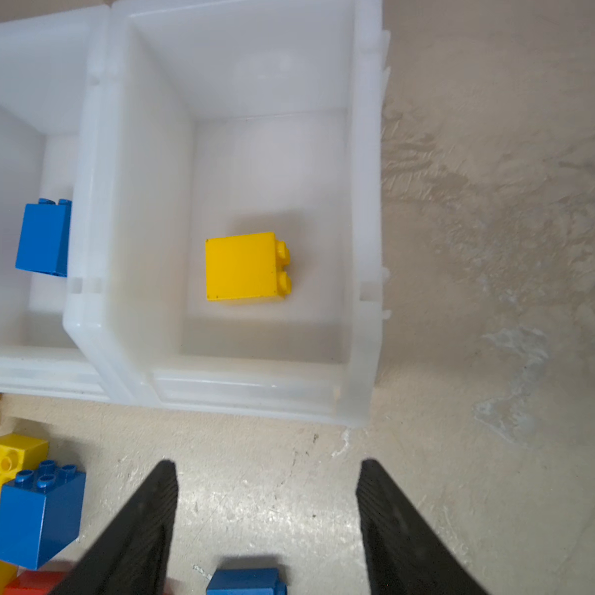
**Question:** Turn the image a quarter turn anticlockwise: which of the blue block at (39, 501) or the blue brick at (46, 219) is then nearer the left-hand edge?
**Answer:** the blue brick

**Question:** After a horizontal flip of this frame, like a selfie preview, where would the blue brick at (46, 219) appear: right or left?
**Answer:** right

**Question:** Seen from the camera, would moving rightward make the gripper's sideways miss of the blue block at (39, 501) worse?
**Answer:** yes

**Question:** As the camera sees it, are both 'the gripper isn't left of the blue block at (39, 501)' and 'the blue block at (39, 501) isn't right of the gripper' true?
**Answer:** yes

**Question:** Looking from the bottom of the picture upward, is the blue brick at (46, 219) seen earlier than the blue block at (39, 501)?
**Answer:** no

